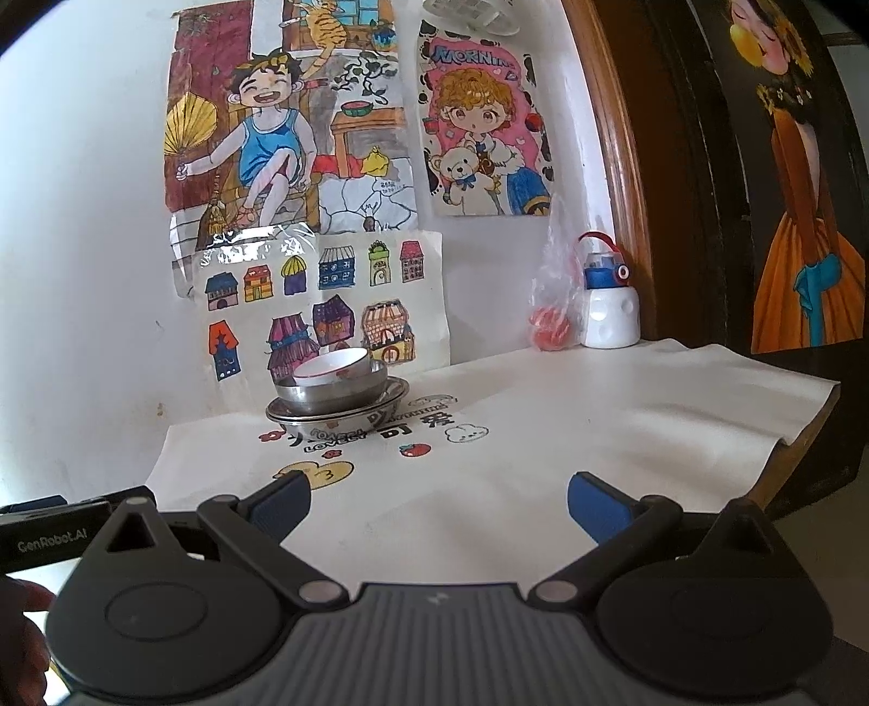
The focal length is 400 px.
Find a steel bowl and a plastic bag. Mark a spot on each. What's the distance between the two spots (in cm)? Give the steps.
Steel bowl: at (351, 393), depth ≈ 39.3 cm
Plastic bag: at (556, 288), depth ≈ 61.2 cm
Gap in the image plane ≈ 31.6 cm
Depth gap = 61.2 − 39.3 = 21.9 cm
Straight-line distance = √(gap in the image plane² + depth gap²) = √(31.6² + 21.9²) = 38.4 cm
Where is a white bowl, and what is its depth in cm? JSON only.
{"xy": [357, 366], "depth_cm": 40.3}
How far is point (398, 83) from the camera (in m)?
0.52
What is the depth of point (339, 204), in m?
0.53
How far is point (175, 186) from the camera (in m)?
0.42
